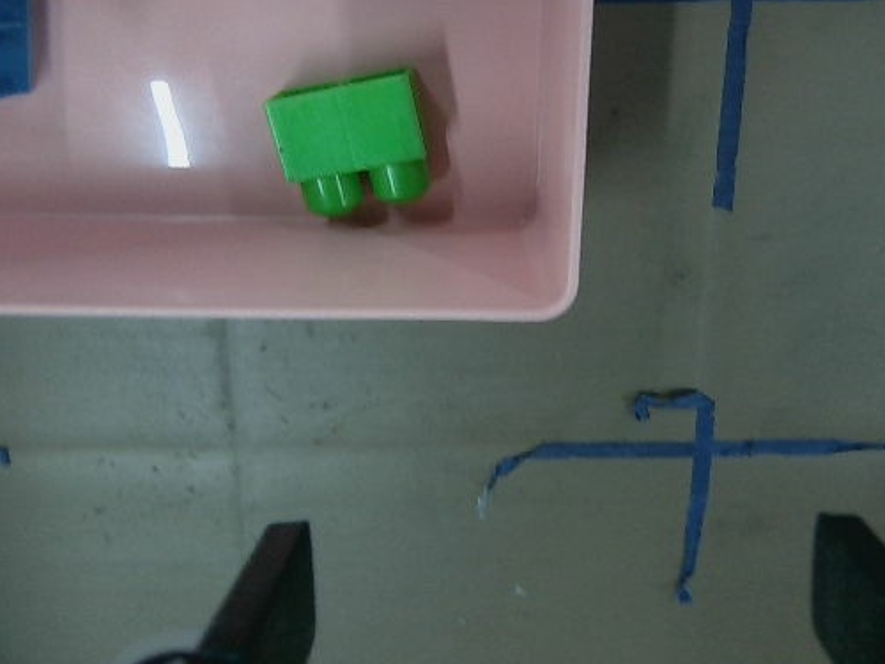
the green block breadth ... 6.2 cm.
